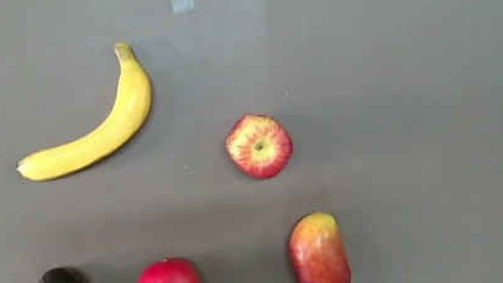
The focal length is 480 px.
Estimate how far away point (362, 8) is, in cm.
53.3
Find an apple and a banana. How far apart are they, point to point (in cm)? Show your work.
Apple: pixel (257, 141), depth ≈ 50.5 cm
Banana: pixel (48, 163), depth ≈ 53.7 cm
Offset across the image ≈ 23.2 cm
Depth offset = 53.7 - 50.5 = 3.2 cm
Total distance = √(offset across the image² + depth offset²) = √(23.2² + 3.2²) = 23.4 cm
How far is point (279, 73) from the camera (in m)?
0.548
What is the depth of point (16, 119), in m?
0.559
